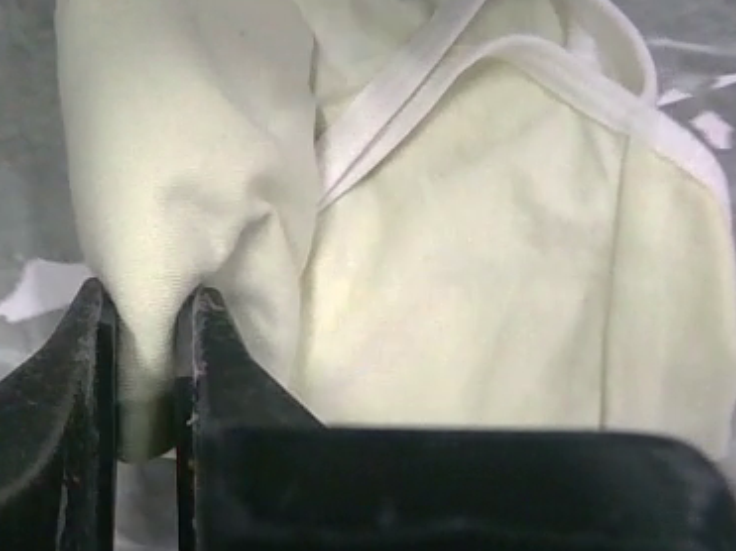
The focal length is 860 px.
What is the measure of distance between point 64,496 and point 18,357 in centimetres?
8.6

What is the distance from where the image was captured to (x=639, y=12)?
19.5 cm

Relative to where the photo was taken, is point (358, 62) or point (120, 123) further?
point (358, 62)

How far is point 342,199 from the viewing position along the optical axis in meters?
0.163

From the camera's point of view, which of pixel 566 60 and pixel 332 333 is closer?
pixel 332 333

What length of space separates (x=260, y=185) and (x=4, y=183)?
5.5 centimetres

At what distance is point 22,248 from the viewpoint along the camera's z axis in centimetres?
15.8

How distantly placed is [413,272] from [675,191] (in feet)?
0.177

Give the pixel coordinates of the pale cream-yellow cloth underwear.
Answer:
[510, 244]

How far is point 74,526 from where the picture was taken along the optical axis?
0.278 feet

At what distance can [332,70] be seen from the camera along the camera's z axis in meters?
0.167

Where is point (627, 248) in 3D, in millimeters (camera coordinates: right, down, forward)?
(47, -6, 174)

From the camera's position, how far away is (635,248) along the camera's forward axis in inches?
6.84

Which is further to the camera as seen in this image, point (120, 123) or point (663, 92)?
point (663, 92)

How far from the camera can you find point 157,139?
0.131m

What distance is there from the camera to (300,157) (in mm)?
151

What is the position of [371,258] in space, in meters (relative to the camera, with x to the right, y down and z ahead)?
(0.000, -0.003, 0.163)

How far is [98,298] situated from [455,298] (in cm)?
6.6
